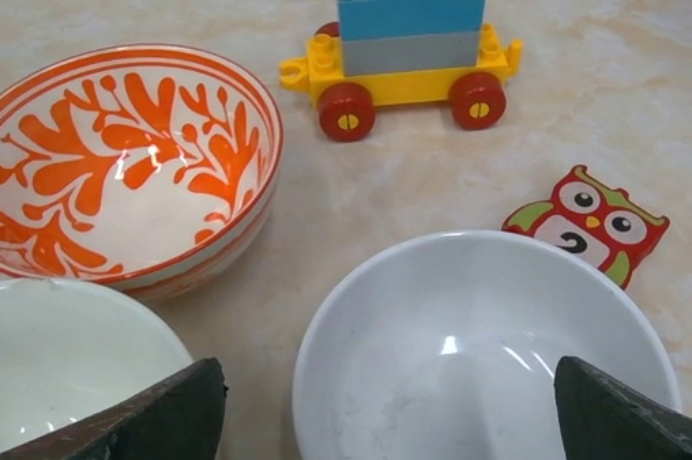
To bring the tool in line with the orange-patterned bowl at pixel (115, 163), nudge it left.
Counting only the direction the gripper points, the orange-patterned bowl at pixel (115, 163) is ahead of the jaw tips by 12.2 cm.
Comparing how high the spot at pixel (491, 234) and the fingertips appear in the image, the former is higher.
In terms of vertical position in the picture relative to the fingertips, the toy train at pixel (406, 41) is further up.
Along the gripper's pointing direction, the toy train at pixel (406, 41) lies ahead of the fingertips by 17.6 cm.
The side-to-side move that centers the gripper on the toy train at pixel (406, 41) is 0.5 cm right.
